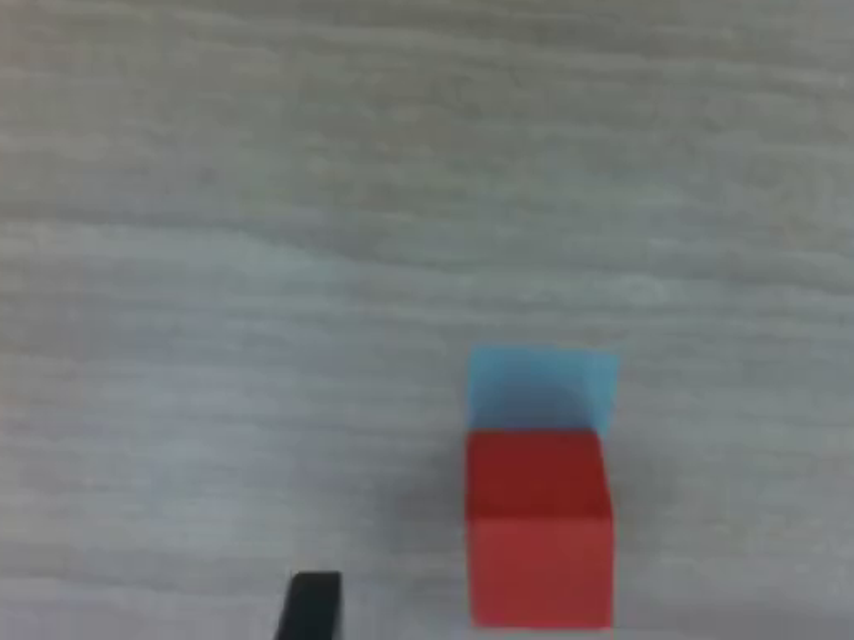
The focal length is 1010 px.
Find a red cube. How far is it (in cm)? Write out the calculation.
Position in the image: (536, 489)
Edge pixels: (468, 529), (612, 529)
Apparent size = 612 - 468 = 144 px
Real size: about 2.4 cm
Distance from the camera = focal length * real size / apparent size = 1010 * 2.4 / 144 = 16.8 cm
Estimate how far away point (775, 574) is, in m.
0.207
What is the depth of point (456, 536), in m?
0.205
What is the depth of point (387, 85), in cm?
16.4
